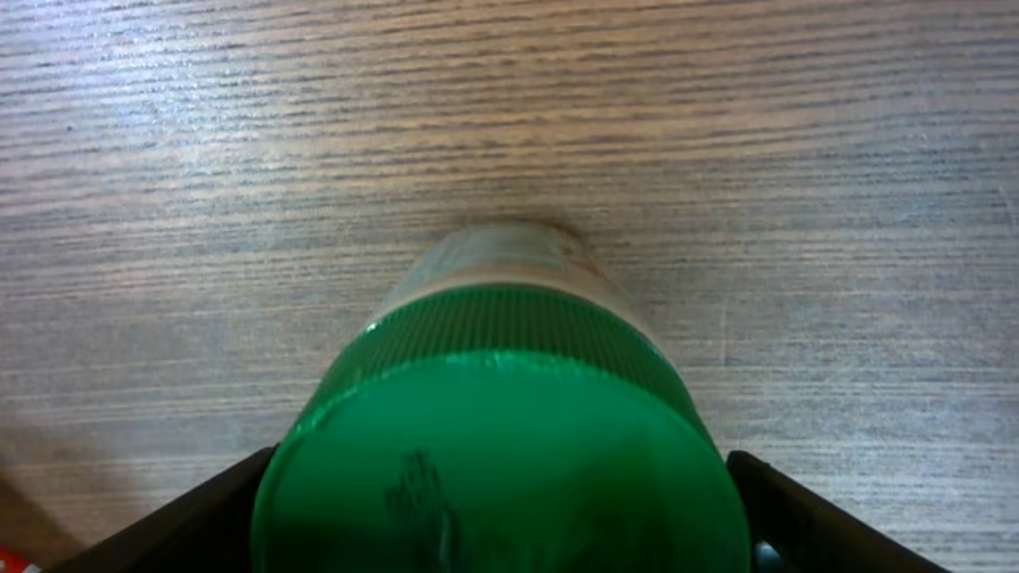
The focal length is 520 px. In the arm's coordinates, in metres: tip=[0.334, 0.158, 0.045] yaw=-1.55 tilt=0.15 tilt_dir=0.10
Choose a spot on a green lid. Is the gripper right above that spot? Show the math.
Green lid: pixel (495, 446)
Where the gripper would land: (507, 351)
Offset right in the picture ≈ -0.001 m
Offset up in the picture ≈ 0.024 m, ignoring height (the point only appears below the landing spot because of the viewpoint)
Picture right, in the arm's axes = (cos(yaw), sin(yaw)) = (cos(-1.55), sin(-1.55)) = (0.021, -1.000)
Picture up, in the arm's axes = (-sin(yaw), cos(yaw)) = (1.000, 0.021)
Move = offset right * picture right + offset up * picture up = -0.001 * (0.021, -1.000) + 0.024 * (1.000, 0.021) = (0.024, 0.002) m
Goal = tip + move = (0.334, 0.158) + (0.024, 0.002) = (0.358, 0.160) m
Length of the move = sqrt(0.024^2 + 0.002^2) = 0.024 m
Lined up (within 0.02 m)? 0.024 >= 0.02, so no
